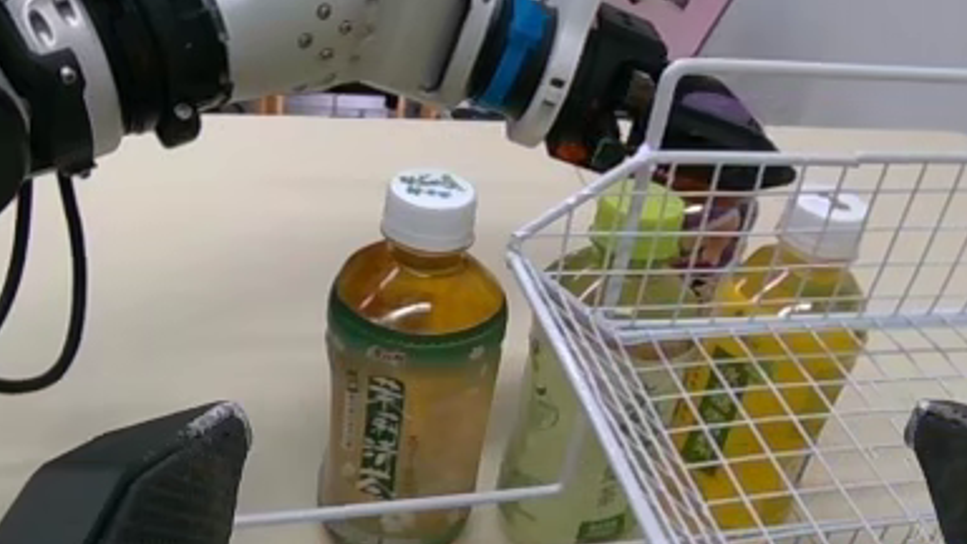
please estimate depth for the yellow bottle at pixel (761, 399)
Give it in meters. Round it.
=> 0.35 meters
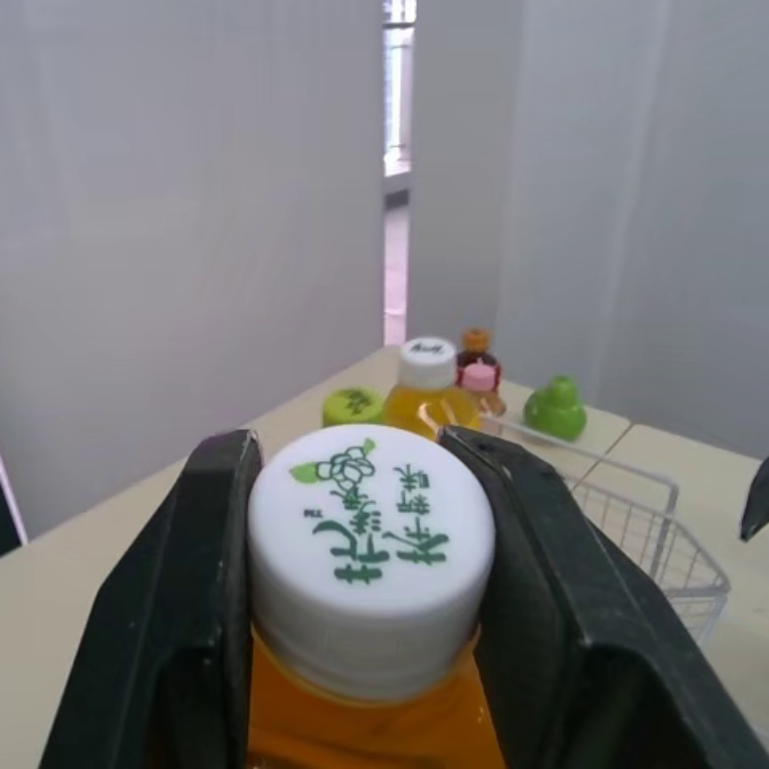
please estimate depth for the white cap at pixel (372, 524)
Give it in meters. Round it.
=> 0.08 meters
